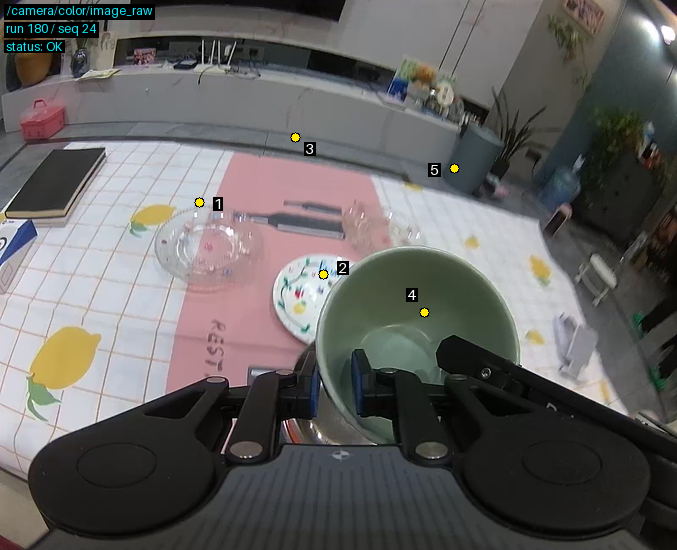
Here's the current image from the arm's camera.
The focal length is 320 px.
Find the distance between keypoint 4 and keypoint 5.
approx. 67.8 inches
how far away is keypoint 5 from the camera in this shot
approx. 64.2 inches
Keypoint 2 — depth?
approx. 15.6 inches
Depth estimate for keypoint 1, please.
approx. 16.8 inches
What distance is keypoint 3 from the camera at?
approx. 59.6 inches
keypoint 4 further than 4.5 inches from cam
yep
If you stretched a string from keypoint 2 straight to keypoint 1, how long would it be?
approx. 8.6 inches
